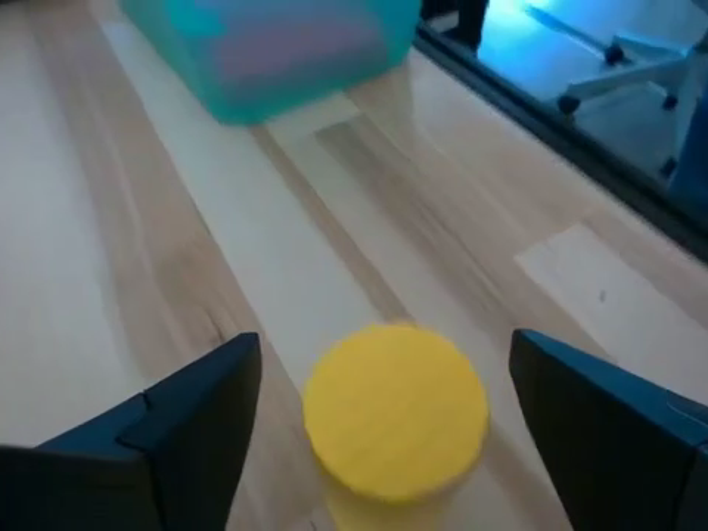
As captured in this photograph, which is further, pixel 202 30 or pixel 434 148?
pixel 434 148

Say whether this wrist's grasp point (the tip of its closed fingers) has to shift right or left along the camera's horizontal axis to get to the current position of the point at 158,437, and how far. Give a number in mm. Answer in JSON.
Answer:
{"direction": "left", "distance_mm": 32}

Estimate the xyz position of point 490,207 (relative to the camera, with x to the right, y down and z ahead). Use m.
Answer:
(0.052, -0.022, 0.185)

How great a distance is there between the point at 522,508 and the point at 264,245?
0.380ft

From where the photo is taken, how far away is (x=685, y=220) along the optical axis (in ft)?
0.583

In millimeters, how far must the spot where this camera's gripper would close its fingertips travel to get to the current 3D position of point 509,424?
49

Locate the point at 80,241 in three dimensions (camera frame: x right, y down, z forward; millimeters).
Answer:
(-105, -9, 179)

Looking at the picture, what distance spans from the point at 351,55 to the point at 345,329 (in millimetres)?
139

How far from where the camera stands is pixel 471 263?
16.9cm

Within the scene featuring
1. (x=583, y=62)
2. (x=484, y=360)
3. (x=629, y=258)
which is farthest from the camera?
(x=583, y=62)

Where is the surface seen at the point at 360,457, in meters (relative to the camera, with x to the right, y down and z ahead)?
(0.001, 0.029, 0.070)

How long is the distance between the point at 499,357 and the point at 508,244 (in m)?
0.046

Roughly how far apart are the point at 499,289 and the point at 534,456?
5.4 centimetres

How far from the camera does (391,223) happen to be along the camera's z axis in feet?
0.594

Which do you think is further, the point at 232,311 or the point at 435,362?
the point at 232,311

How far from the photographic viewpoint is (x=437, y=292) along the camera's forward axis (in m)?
0.161

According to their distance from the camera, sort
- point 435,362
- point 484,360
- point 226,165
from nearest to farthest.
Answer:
point 435,362 < point 484,360 < point 226,165

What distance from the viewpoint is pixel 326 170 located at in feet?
0.658

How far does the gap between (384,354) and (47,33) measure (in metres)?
0.317

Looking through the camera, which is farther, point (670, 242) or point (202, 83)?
point (202, 83)

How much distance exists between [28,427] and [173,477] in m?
0.101

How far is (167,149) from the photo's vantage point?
211 millimetres

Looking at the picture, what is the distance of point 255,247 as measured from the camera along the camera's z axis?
175 mm

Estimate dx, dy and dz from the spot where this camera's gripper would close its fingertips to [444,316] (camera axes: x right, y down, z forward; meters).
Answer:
(0.022, -0.004, 0.046)

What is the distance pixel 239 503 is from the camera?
12.2 centimetres

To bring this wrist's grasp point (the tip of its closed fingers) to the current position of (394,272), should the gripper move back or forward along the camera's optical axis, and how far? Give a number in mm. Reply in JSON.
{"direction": "forward", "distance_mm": 57}

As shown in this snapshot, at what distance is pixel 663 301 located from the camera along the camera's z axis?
15.7 cm
